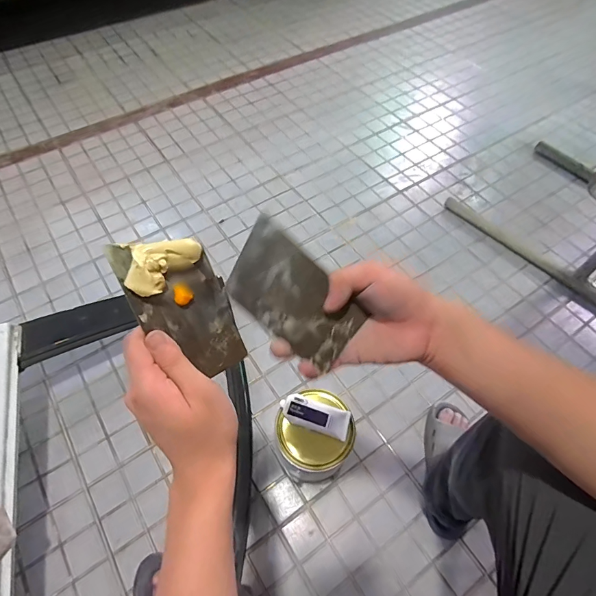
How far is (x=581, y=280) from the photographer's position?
3.914 ft

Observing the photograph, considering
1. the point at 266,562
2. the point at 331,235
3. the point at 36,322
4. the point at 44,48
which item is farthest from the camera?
the point at 44,48

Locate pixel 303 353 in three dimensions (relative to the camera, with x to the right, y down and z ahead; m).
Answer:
(0.005, 0.048, 0.335)

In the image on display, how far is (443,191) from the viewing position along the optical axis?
142.7 centimetres

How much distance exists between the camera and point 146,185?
4.704 ft

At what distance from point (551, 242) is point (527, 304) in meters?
0.32

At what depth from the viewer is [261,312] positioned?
324 millimetres

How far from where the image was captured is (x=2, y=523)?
67.8 cm

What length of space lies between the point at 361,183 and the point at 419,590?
48.08 inches

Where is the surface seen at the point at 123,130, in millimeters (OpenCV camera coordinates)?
(-749, -719, 1640)

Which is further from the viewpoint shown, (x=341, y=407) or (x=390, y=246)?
(x=390, y=246)

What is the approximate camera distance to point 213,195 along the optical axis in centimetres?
139.2

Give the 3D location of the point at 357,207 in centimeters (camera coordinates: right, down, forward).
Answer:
(21.4, -32.1, 136.1)

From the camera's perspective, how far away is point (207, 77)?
1922 mm

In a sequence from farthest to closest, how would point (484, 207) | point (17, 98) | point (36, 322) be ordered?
point (17, 98) → point (484, 207) → point (36, 322)

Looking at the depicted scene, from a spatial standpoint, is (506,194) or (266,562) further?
(506,194)

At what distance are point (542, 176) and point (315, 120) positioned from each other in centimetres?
98.7

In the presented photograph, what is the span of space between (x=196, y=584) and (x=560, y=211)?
67.83 inches

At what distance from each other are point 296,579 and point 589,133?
218.3 centimetres

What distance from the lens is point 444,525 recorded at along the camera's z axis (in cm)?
78.0

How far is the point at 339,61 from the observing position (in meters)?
2.00

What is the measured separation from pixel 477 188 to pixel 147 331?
1.50 meters

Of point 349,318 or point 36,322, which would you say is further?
point 36,322
